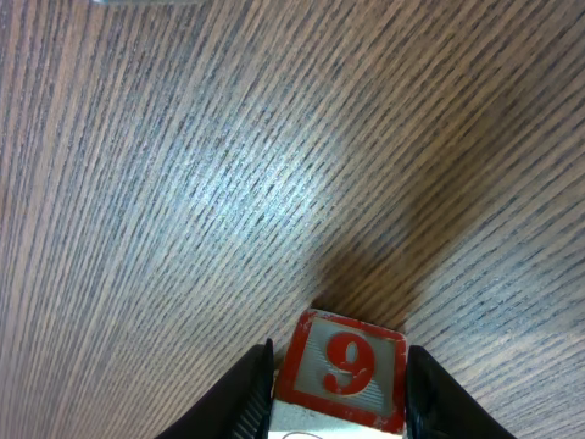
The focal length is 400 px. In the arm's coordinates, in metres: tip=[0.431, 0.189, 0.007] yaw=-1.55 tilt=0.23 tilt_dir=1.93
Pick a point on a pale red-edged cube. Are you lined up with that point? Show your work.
Pale red-edged cube: at (340, 378)
Where the gripper would land: (337, 363)
Offset right in the picture: about 0.002 m
Offset up in the picture: about 0.001 m
Picture right, in the arm's axes = (cos(yaw), sin(yaw)) = (cos(-1.55), sin(-1.55)) = (0.021, -1.000)
Picture up, in the arm's axes = (-sin(yaw), cos(yaw)) = (1.000, 0.021)
Move = offset right * picture right + offset up * picture up = 0.002 * (0.021, -1.000) + 0.001 * (1.000, 0.021) = (0.001, -0.002) m
New position = tip + move = (0.431, 0.189) + (0.001, -0.002) = (0.432, 0.187) m
Length of the move = sqrt(0.001^2 + (-0.002)^2) = 0.002 m
Lined up (within 0.02 m)? 0.002 < 0.02, so yes
